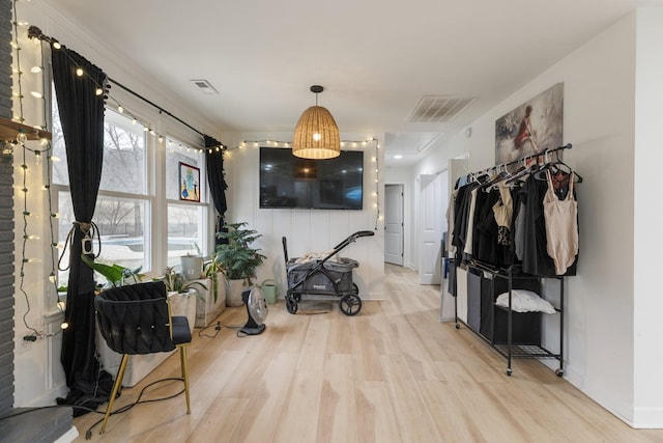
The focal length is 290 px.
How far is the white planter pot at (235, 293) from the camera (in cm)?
407.0
